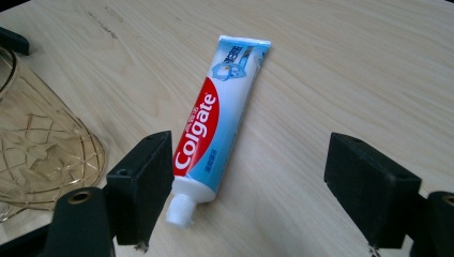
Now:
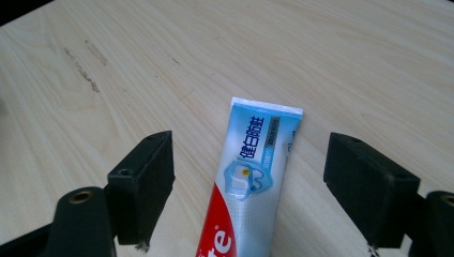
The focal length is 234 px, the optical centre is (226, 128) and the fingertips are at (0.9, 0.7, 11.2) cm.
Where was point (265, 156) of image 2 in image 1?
[241, 61]
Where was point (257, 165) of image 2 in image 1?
[235, 65]
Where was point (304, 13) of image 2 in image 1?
out of view
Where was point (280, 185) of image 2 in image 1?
[251, 80]
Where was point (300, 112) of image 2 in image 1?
[269, 43]
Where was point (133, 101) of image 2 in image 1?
[144, 43]
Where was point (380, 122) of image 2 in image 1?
[327, 51]
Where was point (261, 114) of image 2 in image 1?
[241, 44]
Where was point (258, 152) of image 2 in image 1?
[236, 60]
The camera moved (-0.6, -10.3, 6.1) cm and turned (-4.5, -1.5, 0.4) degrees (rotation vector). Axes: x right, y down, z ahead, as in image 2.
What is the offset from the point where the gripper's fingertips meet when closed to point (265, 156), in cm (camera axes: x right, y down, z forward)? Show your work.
Same point in image 1: (241, 61)
Lens distortion: small
With the camera's turn undone = (241, 61) rotated by (4.5, 1.5, -0.4) degrees = (247, 40)
Parallax in y = 40 - 156 = -116 px
Pixels from centre = 40 - 128 = -88 px
Depth = (focal length * move down - pixels from centre * move ahead) / parallax = (234 * (-10.3) - (-88) * 6.1) / (-116) = (-2410.2 - (-536.8)) / (-116) = -1873.4 / (-116) = 16.2 cm
Right of the camera = (x - centre x) * depth / focal length = (265 - 226) * 16.2 / 234 = 2.7 cm
Down from the camera = (y - centre y) * depth / focal length = (156 - 128) * 16.2 / 234 = 1.9 cm
From the fingertips = (right, down, depth) - fingertips = (2.7, 1.9, 16.2) - (0.9, 0.7, 11.2) = (1.8, 1.2, 5.0) cm
Between the fingers? no
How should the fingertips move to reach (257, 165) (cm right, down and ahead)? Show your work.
Same point in image 1: (235, 65)
Lens distortion: small
With the camera's turn undone = (235, 65) rotated by (4.5, 1.5, -0.4) degrees = (241, 45)
Parallax in y = 45 - 165 = -120 px
Pixels from centre = 45 - 128 = -83 px
Depth = (focal length * move down - pixels from centre * move ahead) / parallax = (234 * (-10.3) - (-83) * 6.1) / (-120) = (-2410.2 - (-506.3)) / (-120) = -1903.9 / (-120) = 15.9 cm
Right of the camera = (x - centre x) * depth / focal length = (257 - 226) * 15.9 / 234 = 2.1 cm
Down from the camera = (y - centre y) * depth / focal length = (165 - 128) * 15.9 / 234 = 2.5 cm
From the fingertips = (right, down, depth) - fingertips = (2.1, 2.5, 15.9) - (0.9, 0.7, 11.2) = (1.2, 1.8, 4.7) cm
Between the fingers? no
